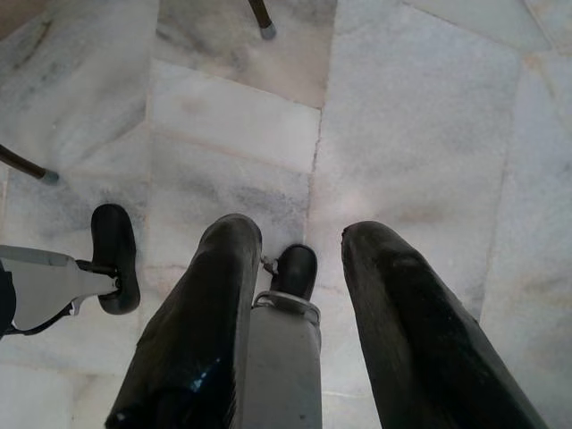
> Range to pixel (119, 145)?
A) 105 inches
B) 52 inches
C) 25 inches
C
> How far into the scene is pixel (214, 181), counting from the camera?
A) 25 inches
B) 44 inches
A
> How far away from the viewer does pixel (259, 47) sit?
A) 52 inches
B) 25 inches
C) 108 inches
B
